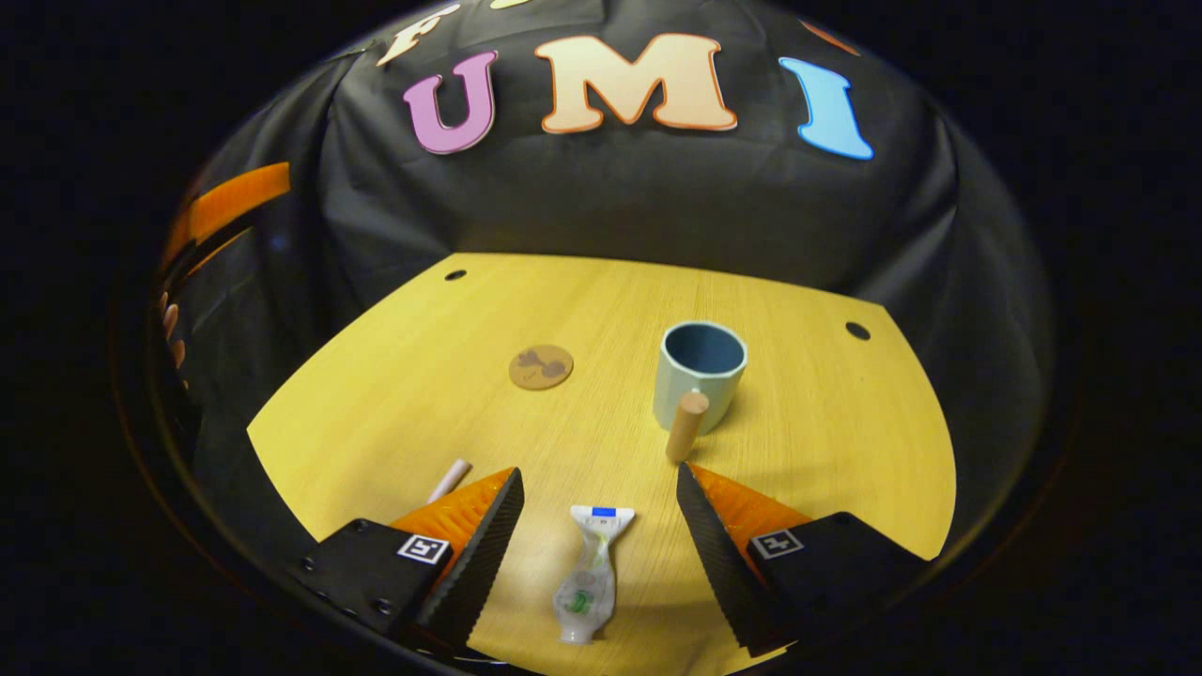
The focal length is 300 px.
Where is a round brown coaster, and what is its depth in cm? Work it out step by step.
Position in the image: (540, 367)
Edges: (509, 368), (572, 368)
Span in pixels = 572 - 509 = 63 px
Actual span ≈ 8.2 cm
Distance = focal length * actual span / span in pixels = 300 * 8.2 / 63 = 39.0 cm
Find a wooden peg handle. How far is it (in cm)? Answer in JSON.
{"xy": [695, 402], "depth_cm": 19.8}
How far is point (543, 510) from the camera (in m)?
0.227
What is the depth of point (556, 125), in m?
0.429
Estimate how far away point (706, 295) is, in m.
0.521
